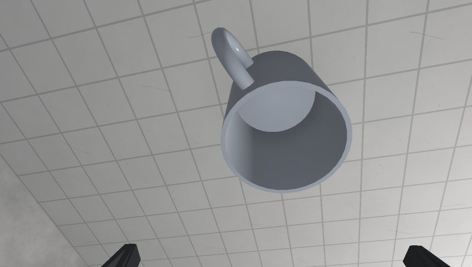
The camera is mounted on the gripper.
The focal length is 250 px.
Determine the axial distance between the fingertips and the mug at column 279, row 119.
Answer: About 6.1 inches.
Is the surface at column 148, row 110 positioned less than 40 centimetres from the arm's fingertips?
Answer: yes
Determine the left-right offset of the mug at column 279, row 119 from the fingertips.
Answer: Should be 1.0 inches right.
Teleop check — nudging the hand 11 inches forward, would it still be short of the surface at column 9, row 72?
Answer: no
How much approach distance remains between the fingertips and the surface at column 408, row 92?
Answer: Looks like 6.1 inches.
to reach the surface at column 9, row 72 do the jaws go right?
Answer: no
